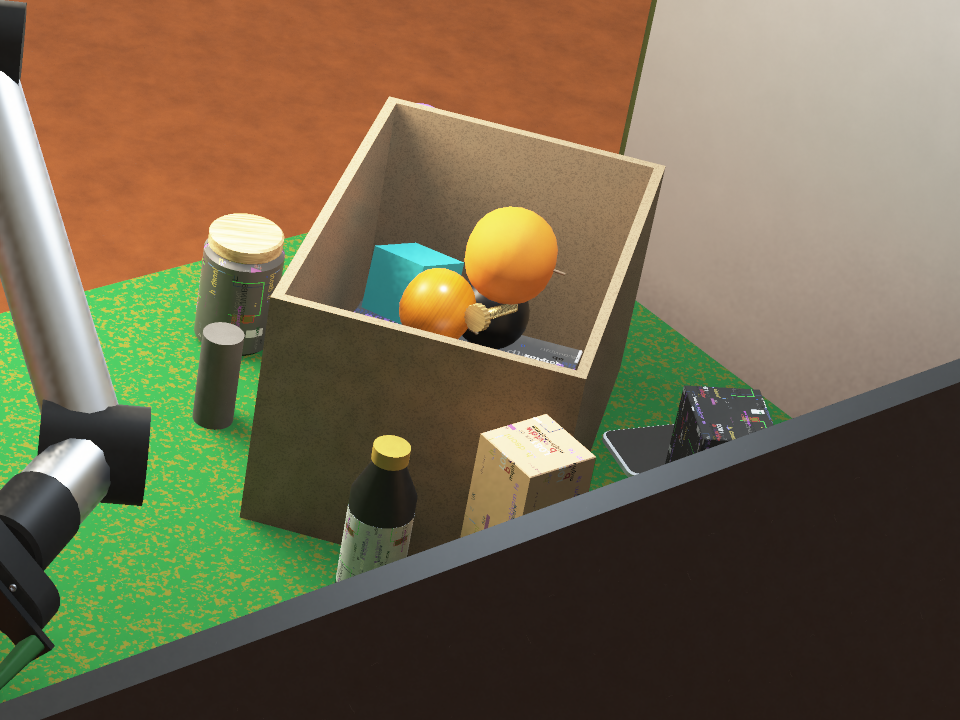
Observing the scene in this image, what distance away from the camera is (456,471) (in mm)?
2233

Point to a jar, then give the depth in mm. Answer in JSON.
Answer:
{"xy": [240, 276], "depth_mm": 2455}

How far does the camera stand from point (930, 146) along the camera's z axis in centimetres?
264.1

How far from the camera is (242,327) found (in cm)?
248.5

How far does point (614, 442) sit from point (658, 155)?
0.560 meters

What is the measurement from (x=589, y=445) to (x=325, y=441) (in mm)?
290

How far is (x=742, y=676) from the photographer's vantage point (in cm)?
180.0

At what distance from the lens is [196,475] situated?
2346mm

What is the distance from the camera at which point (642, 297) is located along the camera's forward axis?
302.3 cm

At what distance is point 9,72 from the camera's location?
187.3cm

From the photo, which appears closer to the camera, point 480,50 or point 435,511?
point 435,511

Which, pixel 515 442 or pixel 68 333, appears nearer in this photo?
pixel 68 333

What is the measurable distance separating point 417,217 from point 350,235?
132 millimetres

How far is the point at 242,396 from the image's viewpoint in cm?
245.6

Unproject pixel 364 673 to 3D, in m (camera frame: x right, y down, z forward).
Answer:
(-0.064, 0.174, 1.526)

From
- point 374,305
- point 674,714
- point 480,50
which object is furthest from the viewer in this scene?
point 480,50

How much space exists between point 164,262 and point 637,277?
151.5 cm

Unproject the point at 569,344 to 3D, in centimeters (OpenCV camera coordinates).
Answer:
(8.4, -1.5, 258.5)

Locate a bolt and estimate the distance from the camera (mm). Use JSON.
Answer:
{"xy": [484, 315], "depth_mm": 2330}
